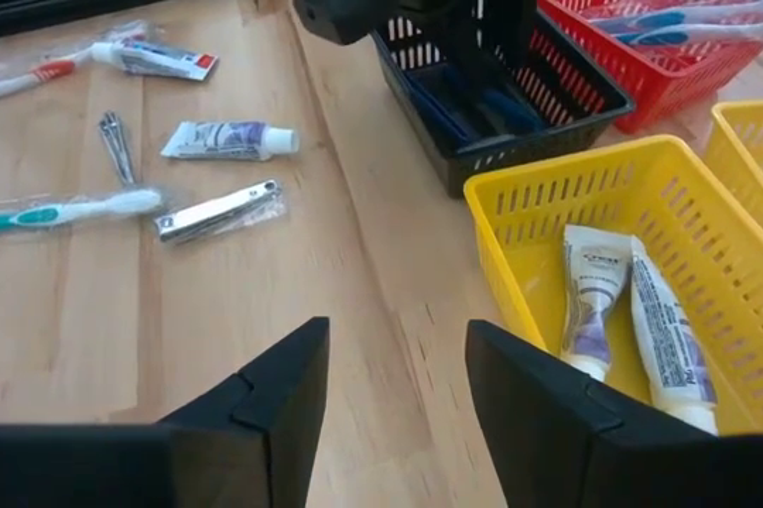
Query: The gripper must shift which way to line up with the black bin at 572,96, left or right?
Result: Confirmed: right.
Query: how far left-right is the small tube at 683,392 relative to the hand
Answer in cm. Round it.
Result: From here, 12 cm right.
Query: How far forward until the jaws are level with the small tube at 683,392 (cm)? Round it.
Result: The small tube at 683,392 is 6 cm ahead.
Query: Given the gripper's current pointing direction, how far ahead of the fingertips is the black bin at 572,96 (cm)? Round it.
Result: The black bin at 572,96 is 21 cm ahead.
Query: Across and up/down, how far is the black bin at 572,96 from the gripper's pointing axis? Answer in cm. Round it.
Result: You'd move 12 cm right and 5 cm up.
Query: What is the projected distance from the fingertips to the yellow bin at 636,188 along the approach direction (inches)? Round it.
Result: Looks like 6 in.
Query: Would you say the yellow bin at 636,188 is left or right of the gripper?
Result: Right, as far as I can tell.
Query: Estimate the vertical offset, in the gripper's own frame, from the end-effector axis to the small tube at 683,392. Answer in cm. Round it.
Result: Shift 7 cm down.
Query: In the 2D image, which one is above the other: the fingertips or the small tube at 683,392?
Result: The fingertips appear above the small tube at 683,392 in the 2D image.
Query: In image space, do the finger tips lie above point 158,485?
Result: Yes.
